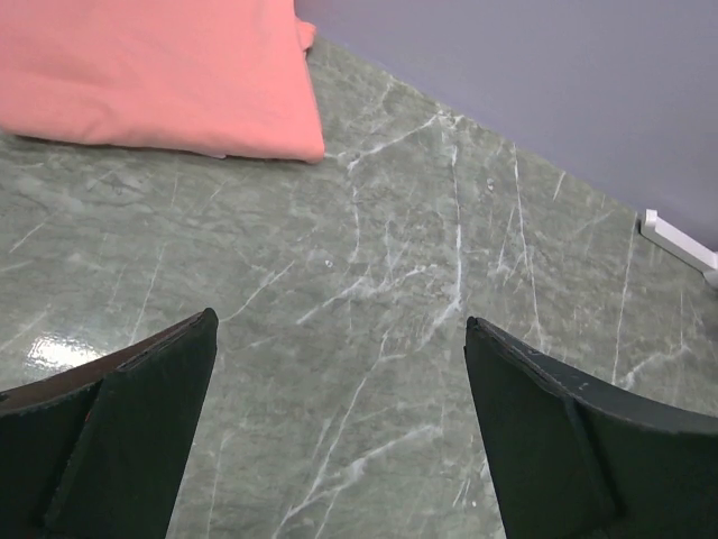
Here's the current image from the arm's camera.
### So how far away from us is the point at (371, 19) in this picture? Measure in meters. Round it.
0.49 m.

### Straight-line distance, the point at (359, 491) to the point at (432, 468)? Measure in meters. Round it.
0.07 m.

### what's the real distance the point at (327, 512) to the point at (371, 19)
Measure in meters. Round it.
0.50 m.

### Judge whether the point at (367, 248) lies more than 0.9 m away from the camera.
No.

### depth of the point at (359, 491)
Measure in meters. Round it.
0.36 m.

### Which is farther from the spot the photo was taken from, the point at (392, 89) or the point at (709, 207)?
The point at (709, 207).

### What's the camera's distance to the point at (327, 512)? Measure in meters. Round it.
0.34 m.

